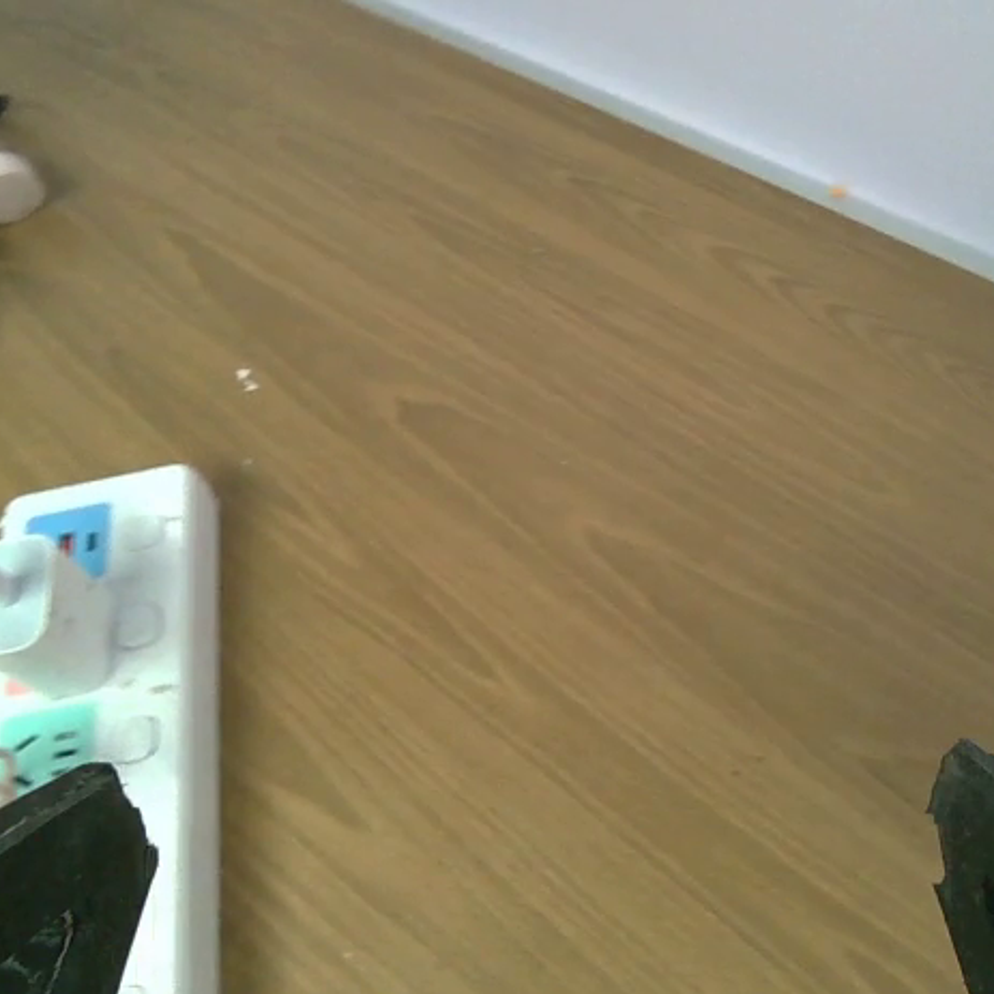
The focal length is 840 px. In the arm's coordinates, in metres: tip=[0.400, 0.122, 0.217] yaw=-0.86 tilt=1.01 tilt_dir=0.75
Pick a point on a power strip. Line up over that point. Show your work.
Power strip: pixel (138, 531)
Going straight down, the gripper lands at: (577, 953)
Error right in the picture ≈ -0.167 m
Error up in the picture ≈ 0.145 m
Picture right, in the arm's axes = (cos(yaw), sin(yaw)) = (cos(-0.86), sin(-0.86)) = (0.652, -0.758)
Picture up, in the arm's axes = (-sin(yaw), cos(yaw)) = (0.758, 0.652)
Move = error right × picture right + error up × picture up = -0.167 × (0.652, -0.758) + 0.145 × (0.758, 0.652) = (0.001, 0.221) m
Target = tip + move = (0.400, 0.122) + (0.001, 0.221) = (0.401, 0.343) m
Distance to move = √(0.001² + 0.221²) = 0.221 m
Lined up before moving (within 0.02 m)? 0.221 ≥ 0.02, so no
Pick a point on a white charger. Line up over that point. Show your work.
White charger: pixel (33, 612)
Going straight down, the gripper lands at: (577, 953)
Error right in the picture ≈ -0.168 m
Error up in the picture ≈ 0.091 m
Picture right, in the arm's axes = (cos(yaw), sin(yaw)) = (cos(-0.86), sin(-0.86)) = (0.652, -0.758)
Picture up, in the arm's axes = (-sin(yaw), cos(yaw)) = (0.758, 0.652)
Move = error right × picture right + error up × picture up = -0.168 × (0.652, -0.758) + 0.091 × (0.758, 0.652) = (-0.041, 0.187) m
Target = tip + move = (0.400, 0.122) + (-0.041, 0.187) = (0.359, 0.309) m
Distance to move = √((-0.041)² + 0.187²) = 0.191 m
Lined up before moving (within 0.02 m)? 0.191 ≥ 0.02, so no
